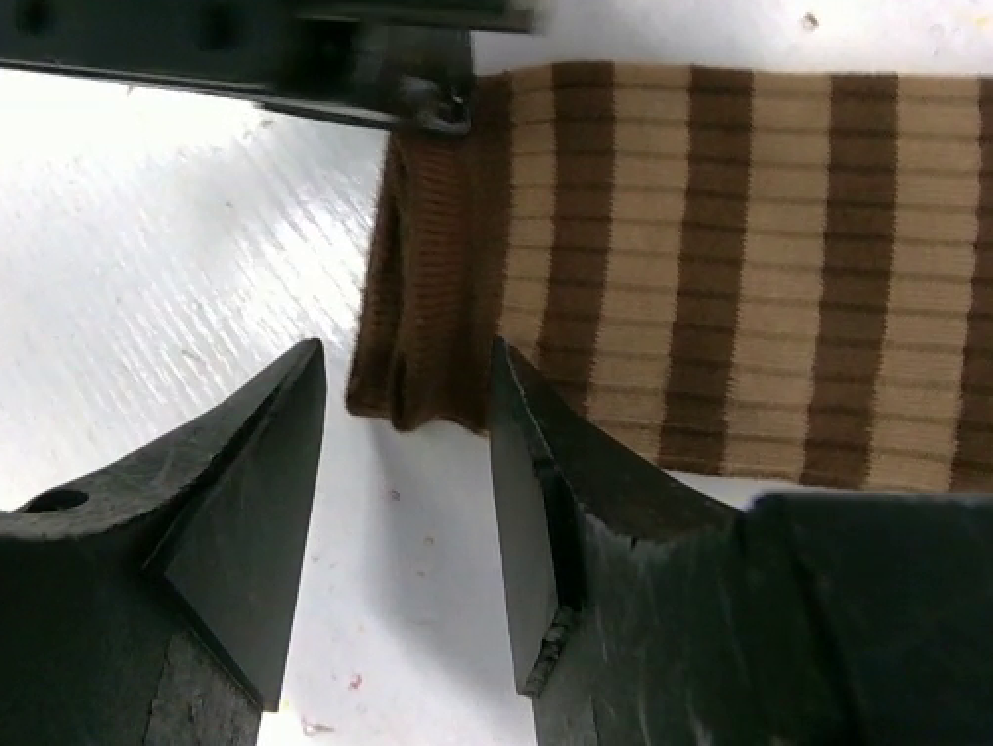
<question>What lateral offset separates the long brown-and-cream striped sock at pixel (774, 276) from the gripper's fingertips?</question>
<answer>Right by 7.0 centimetres</answer>
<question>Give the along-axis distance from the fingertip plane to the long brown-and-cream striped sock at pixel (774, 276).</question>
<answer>1.2 centimetres</answer>
